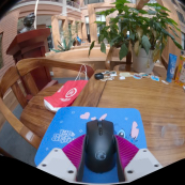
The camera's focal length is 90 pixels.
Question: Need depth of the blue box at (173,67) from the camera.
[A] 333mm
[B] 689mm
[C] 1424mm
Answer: [A] 333mm

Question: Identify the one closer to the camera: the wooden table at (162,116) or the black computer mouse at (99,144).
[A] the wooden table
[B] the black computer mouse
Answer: [B] the black computer mouse

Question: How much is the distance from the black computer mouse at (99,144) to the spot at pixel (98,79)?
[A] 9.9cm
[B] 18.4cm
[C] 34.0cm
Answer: [C] 34.0cm

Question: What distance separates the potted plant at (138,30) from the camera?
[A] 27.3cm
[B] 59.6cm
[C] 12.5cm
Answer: [B] 59.6cm

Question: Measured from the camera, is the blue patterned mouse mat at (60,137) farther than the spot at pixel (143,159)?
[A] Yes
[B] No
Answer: [A] Yes

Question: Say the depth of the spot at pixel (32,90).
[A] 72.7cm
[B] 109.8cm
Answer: [A] 72.7cm

